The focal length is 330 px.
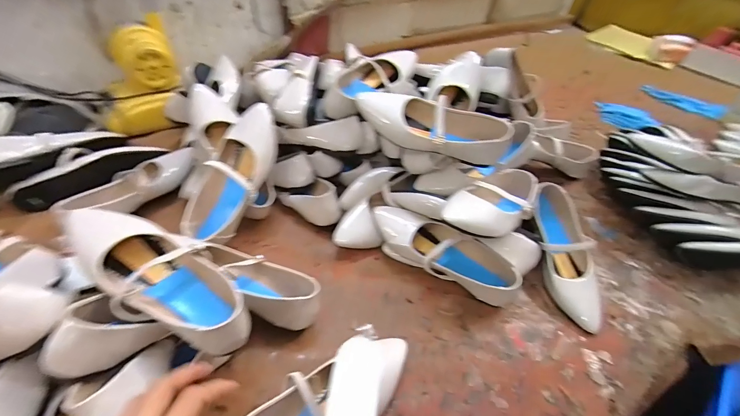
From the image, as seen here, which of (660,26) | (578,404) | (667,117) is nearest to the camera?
(578,404)

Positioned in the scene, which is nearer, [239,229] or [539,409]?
[539,409]

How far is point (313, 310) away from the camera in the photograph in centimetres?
47.1

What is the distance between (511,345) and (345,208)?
13.91 inches

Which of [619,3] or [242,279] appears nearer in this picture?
[242,279]

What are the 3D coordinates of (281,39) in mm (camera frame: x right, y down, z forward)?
(-273, -522, 1012)

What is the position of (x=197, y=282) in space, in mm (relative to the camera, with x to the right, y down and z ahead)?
(-217, 94, 411)

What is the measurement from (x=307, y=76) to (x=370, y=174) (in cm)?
23.3

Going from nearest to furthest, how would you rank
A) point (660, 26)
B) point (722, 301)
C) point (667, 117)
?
point (722, 301) < point (667, 117) < point (660, 26)

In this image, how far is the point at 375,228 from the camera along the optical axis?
0.580 metres

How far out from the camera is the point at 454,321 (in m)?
0.522

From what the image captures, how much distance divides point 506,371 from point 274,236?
17.28 inches

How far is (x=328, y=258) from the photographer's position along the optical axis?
0.582m

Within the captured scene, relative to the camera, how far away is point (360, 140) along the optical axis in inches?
24.82

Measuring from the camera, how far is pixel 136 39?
0.744 meters

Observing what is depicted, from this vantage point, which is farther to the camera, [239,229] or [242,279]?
[239,229]

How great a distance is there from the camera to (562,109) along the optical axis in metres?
1.109

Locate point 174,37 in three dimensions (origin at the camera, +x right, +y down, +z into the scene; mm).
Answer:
(-521, -455, 873)

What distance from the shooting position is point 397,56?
0.696 meters

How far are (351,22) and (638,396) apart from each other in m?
1.207

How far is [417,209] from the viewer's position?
58.6cm

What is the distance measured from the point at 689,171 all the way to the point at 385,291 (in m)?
0.593

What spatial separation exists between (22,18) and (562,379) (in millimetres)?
1276
